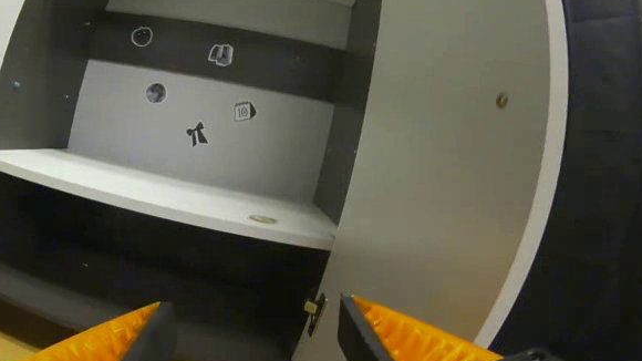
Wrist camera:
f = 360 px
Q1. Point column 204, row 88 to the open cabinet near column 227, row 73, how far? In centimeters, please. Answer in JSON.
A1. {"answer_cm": 5.1}

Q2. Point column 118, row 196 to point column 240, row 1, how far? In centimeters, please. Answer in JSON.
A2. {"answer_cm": 46.7}

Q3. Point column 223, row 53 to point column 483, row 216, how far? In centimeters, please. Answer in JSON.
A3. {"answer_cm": 54.9}

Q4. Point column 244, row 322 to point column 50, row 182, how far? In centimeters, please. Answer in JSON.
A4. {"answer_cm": 38.6}

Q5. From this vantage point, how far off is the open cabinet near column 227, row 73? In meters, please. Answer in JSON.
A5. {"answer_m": 0.579}

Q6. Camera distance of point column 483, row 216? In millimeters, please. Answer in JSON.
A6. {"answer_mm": 175}

